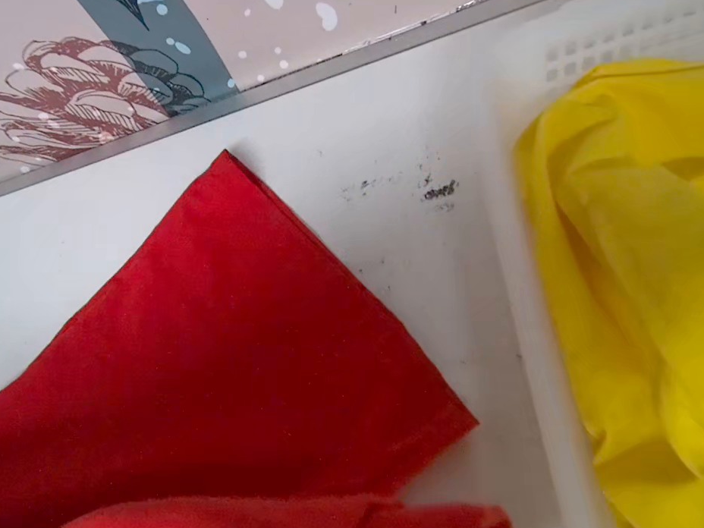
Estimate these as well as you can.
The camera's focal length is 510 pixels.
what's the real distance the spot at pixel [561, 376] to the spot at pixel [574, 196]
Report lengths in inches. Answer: 3.3 inches
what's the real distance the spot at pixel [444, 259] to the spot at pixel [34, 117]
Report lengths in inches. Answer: 18.3 inches
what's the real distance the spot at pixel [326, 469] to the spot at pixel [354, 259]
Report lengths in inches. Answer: 5.8 inches
